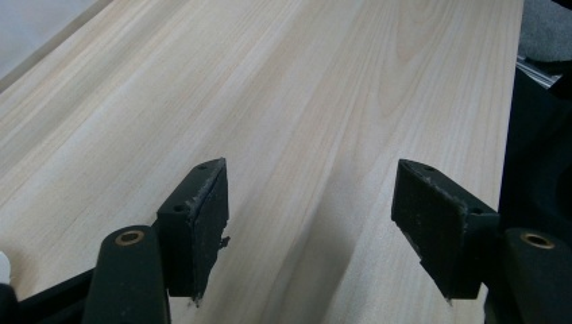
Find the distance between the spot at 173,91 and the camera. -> 14.1 cm.
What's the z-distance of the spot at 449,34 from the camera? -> 18.9 cm.
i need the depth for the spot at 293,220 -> 12.6 cm.
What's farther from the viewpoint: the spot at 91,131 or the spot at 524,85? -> The spot at 524,85.
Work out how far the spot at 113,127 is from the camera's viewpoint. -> 12.9 cm.
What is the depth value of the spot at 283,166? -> 13.5 cm.
